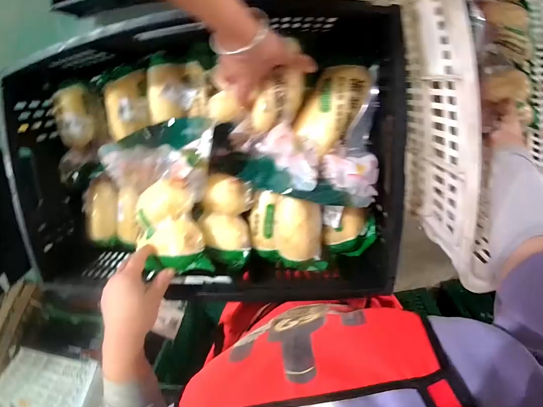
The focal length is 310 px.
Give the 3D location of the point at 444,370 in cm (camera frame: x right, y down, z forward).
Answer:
(12.9, 11.8, 17.7)

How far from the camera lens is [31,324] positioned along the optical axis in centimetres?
122.0

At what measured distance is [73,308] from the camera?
1.300 metres

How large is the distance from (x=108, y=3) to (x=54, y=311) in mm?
1474

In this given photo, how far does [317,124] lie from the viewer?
15.76 inches

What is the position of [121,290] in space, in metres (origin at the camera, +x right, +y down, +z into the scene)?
(-0.189, 0.109, 0.348)

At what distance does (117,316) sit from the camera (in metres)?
0.329

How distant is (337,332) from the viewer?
0.243 metres

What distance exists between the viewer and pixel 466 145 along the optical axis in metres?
0.270

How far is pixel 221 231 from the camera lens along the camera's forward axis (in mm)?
450

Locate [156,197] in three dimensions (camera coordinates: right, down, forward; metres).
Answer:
(-0.163, -0.009, 0.422)

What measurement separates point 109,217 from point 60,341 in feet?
3.696

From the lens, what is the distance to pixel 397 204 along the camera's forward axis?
1.245ft

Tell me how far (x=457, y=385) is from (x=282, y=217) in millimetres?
335

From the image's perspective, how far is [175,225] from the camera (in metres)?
0.418

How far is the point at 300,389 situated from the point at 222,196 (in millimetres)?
297
